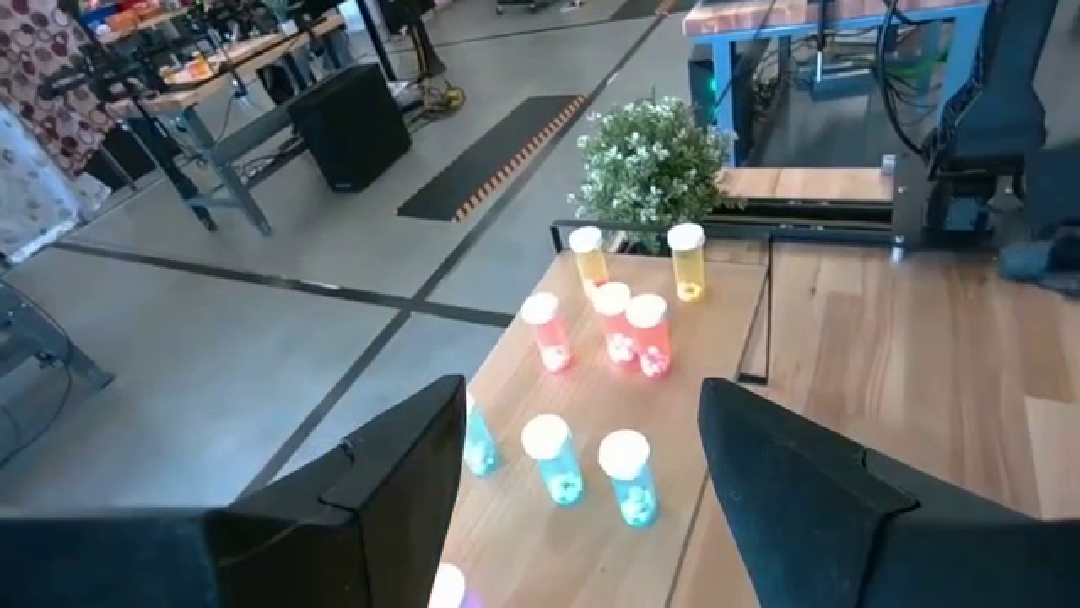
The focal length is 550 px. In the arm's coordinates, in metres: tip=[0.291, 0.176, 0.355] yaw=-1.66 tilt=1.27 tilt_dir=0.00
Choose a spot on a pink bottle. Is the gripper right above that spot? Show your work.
Pink bottle: pixel (647, 311)
Spot straight below the gripper: below the picture
Gap right in the picture ~ 0.019 m
Gap up in the picture ~ 0.219 m
Picture right, in the arm's axes = (cos(yaw), sin(yaw)) = (cos(-1.66), sin(-1.66)) = (-0.089, -0.996)
Picture up, in the arm's axes = (-sin(yaw), cos(yaw)) = (0.996, -0.089)
Move = gap right * picture right + gap up * picture up = 0.019 * (-0.089, -0.996) + 0.219 * (0.996, -0.089) = (0.216, -0.038) m
Target = tip + move = (0.291, 0.176) + (0.216, -0.038) = (0.507, 0.138) m
Length of the move = sqrt(0.216**2 + (-0.038)**2) = 0.219 m
Lined up (within 0.02 m)? 0.219 >= 0.02, so no
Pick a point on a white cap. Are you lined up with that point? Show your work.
White cap: pixel (625, 446)
Spot straight below the gripper: below the picture
Gap right in the picture ~ -0.009 m
Gap up in the picture ~ 0.111 m
Picture right, in the arm's axes = (cos(yaw), sin(yaw)) = (cos(-1.66), sin(-1.66)) = (-0.089, -0.996)
Picture up, in the arm's axes = (-sin(yaw), cos(yaw)) = (0.996, -0.089)
Move = gap right * picture right + gap up * picture up = -0.009 * (-0.089, -0.996) + 0.111 * (0.996, -0.089) = (0.111, -0.001) m
Target = tip + move = (0.291, 0.176) + (0.111, -0.001) = (0.402, 0.175) m
Length of the move = sqrt(0.111**2 + (-0.001)**2) = 0.111 m
Lined up (within 0.02 m)? 0.111 >= 0.02, so no
